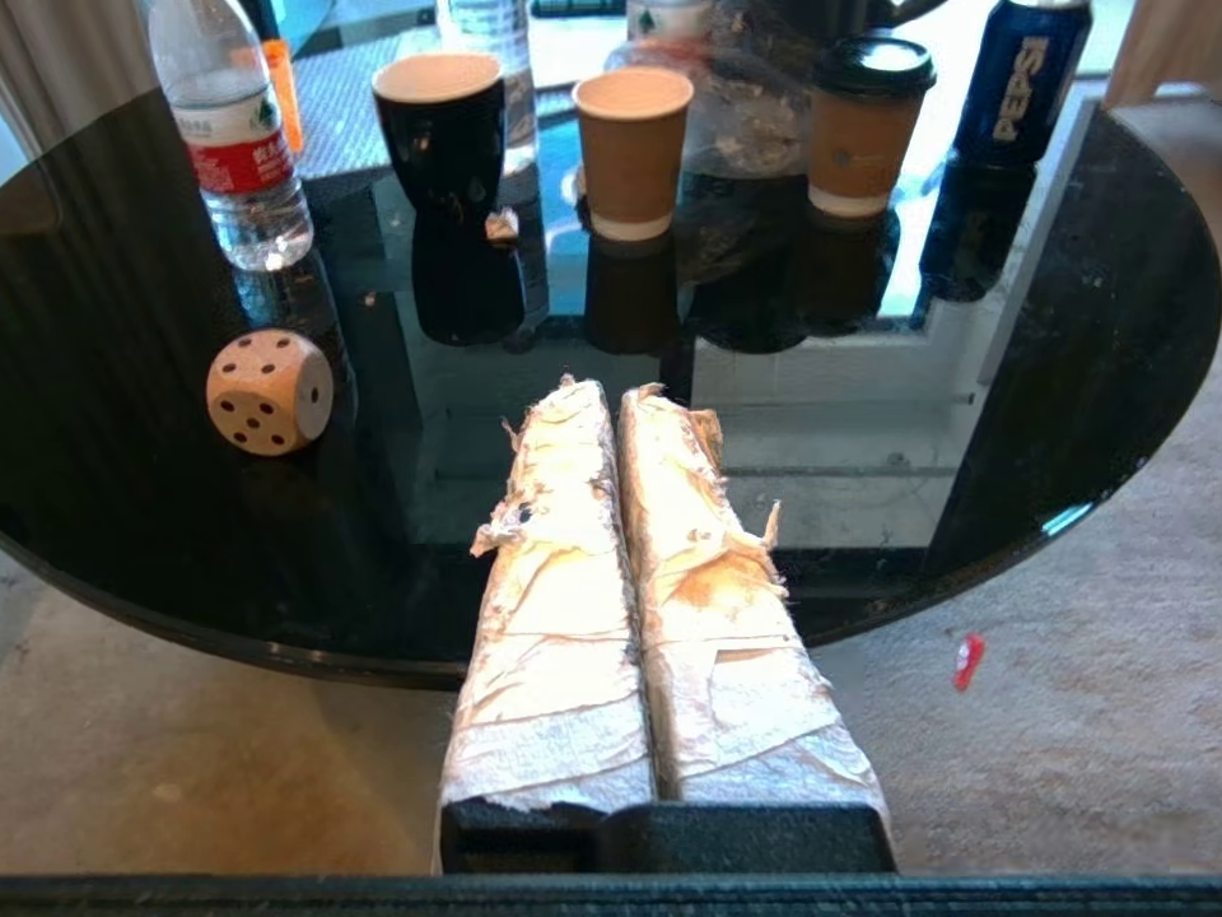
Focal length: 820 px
Q: Edge to edge, how wide is the cream die? Reply in plain English.
A: About 6.6 cm.
